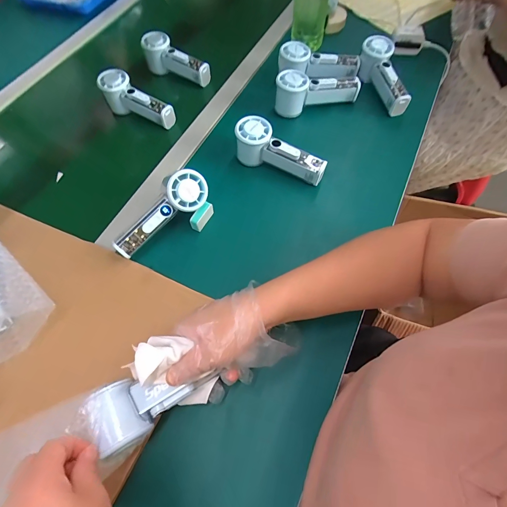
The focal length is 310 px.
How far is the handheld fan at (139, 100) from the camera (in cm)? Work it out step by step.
Endpoints: (98, 75), (170, 128)
Physical size ≈ 16.5 cm
Size in the image = √((170 - 98)² + (128 - 75)²) = 89 px
Depth = focal length · physical size / size in the image = 310 · 16.5 / 89 = 57.5 cm
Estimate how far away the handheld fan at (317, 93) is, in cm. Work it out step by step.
Endpoints: (275, 92), (358, 96)
Physical size ≈ 15.0 cm
Size in the image = √((358 - 275)² + (96 - 92)²) = 83 px
Depth = focal length · physical size / size in the image = 310 · 15.0 / 83 = 56.0 cm
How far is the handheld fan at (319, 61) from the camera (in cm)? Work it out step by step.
Endpoints: (278, 54), (358, 71)
Physical size ≈ 15.6 cm
Size in the image = √((358 - 278)² + (71 - 54)²) = 82 px
Depth = focal length · physical size / size in the image = 310 · 15.6 / 82 = 59.0 cm
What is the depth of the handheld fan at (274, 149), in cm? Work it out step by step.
Endpoints: (234, 135), (326, 162)
Physical size ≈ 15.5 cm
Size in the image = √((326 - 234)² + (162 - 135)²) = 96 px
Depth = focal length · physical size / size in the image = 310 · 15.5 / 96 = 50.1 cm
